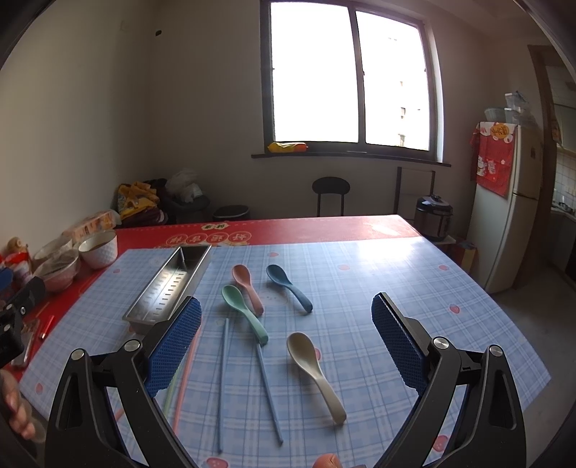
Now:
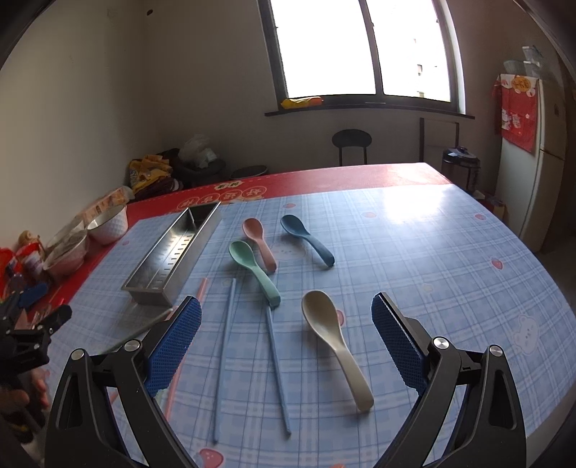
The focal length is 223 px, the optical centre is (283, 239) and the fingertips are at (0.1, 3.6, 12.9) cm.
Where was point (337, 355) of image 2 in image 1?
[317, 382]
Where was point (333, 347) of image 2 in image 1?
[313, 376]
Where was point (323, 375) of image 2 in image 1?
[305, 398]
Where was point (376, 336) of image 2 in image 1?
[346, 368]
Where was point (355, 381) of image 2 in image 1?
[331, 401]
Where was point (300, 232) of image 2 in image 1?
[283, 282]
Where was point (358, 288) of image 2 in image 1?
[332, 331]
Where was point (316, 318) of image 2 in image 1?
[299, 354]
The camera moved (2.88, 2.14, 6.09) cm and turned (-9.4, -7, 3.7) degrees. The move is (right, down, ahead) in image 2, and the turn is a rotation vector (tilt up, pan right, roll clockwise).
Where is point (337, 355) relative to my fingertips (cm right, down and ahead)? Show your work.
Match in image 1: (317, 382)
Lens distortion: too large to triangulate
Estimated depth ≈ 18.4 cm
Right of the camera ≈ 5.0 cm
Down from the camera ≈ 10.8 cm
Offset = (right, down, depth) - fingertips = (5.0, 10.8, 18.4) - (0.1, 3.6, 12.9) = (4.9, 7.2, 5.5) cm
Would the fingertips close on that exact spot? no
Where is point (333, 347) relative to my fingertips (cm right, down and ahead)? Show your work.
Match in image 1: (313, 376)
Lens distortion: too large to triangulate
Estimated depth ≈ 19.4 cm
Right of the camera ≈ 4.8 cm
Down from the camera ≈ 10.5 cm
Offset = (right, down, depth) - fingertips = (4.8, 10.5, 19.4) - (0.1, 3.6, 12.9) = (4.7, 6.9, 6.5) cm
Would the fingertips close on that exact spot? no
